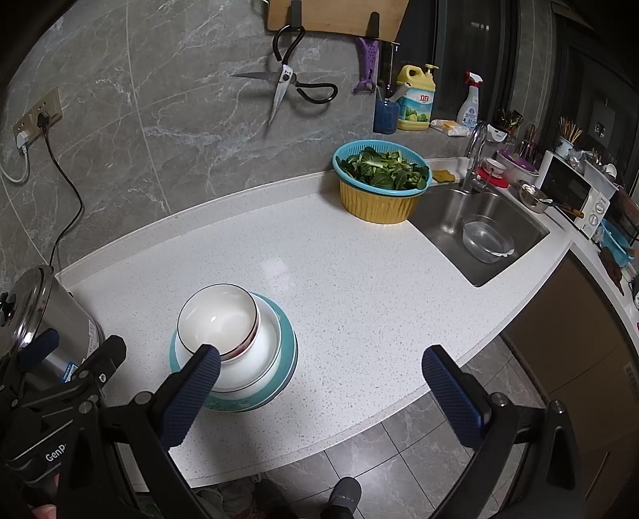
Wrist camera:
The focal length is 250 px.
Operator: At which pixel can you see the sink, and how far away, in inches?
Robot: (479, 236), 35.1 in
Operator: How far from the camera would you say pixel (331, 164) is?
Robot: 25.9 in
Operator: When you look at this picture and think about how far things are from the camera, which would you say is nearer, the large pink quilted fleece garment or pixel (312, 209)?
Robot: No large pink quilted fleece garment in view
